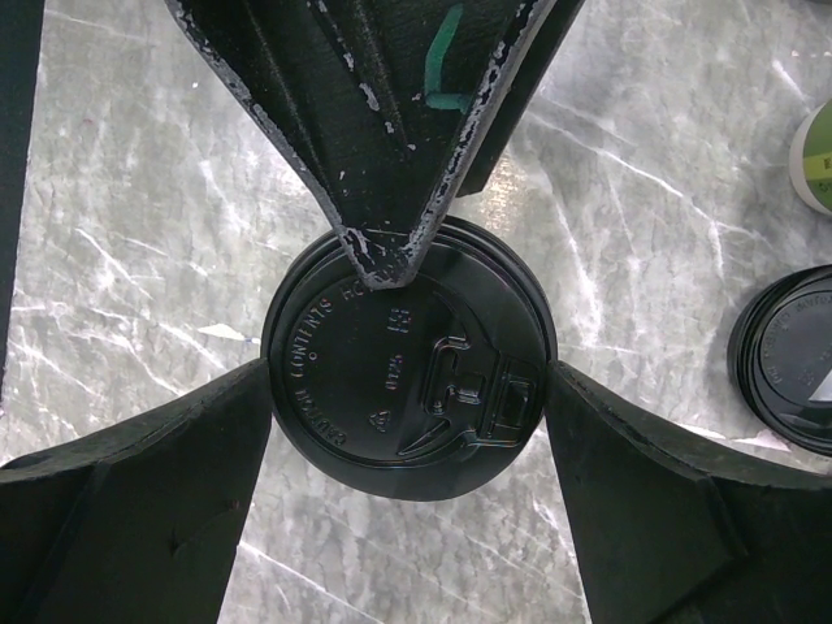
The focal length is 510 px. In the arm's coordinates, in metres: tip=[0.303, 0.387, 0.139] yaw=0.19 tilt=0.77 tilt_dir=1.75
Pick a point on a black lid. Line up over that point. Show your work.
Black lid: at (408, 390)
Where the gripper would land: (407, 372)
Offset right in the image ≈ 0.000 m
Offset up in the image ≈ -0.004 m
Image right, in the arm's axes = (cos(yaw), sin(yaw)) = (cos(0.19), sin(0.19)) = (0.982, 0.189)
Image up, in the arm's axes = (-sin(yaw), cos(yaw)) = (-0.189, 0.982)
Move = offset right × image right + offset up × image up = 0.000 × (0.982, 0.189) + (-0.004) × (-0.189, 0.982) = (0.001, -0.004) m
Goal = tip + move = (0.303, 0.387) + (0.001, -0.004) = (0.304, 0.383) m
Distance to move = √(0.001² + (-0.004)²) = 0.004 m
Lined up already (within 0.02 m)? 0.004 < 0.02, so yes
